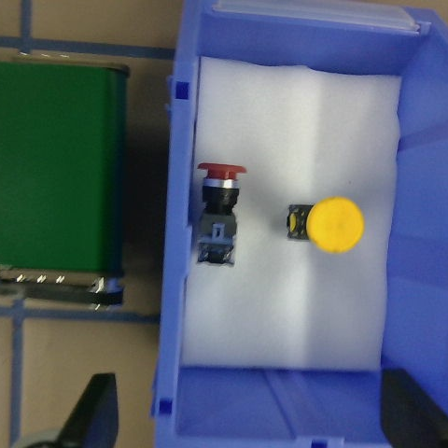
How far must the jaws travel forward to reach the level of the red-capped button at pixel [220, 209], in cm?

Roughly 17.4 cm.

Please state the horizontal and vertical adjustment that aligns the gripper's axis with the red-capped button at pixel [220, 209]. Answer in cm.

0.7 cm left, then 5.0 cm up.

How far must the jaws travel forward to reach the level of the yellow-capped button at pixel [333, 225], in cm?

Roughly 13.7 cm.

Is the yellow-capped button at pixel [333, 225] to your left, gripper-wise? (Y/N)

N.

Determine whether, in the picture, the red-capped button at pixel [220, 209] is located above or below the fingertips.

Above.

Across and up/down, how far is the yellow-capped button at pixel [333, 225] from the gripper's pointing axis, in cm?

6.8 cm right, then 4.2 cm up.

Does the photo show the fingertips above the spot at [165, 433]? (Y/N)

Y.

